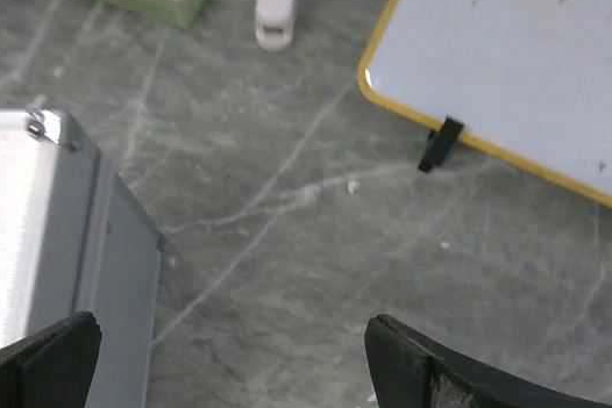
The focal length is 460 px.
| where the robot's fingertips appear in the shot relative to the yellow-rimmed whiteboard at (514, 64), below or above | below |
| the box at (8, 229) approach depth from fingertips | 3.5cm |
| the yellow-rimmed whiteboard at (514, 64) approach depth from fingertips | 20.0cm |
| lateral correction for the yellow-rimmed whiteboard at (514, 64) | right 17.1cm |
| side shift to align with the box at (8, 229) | left 8.5cm |
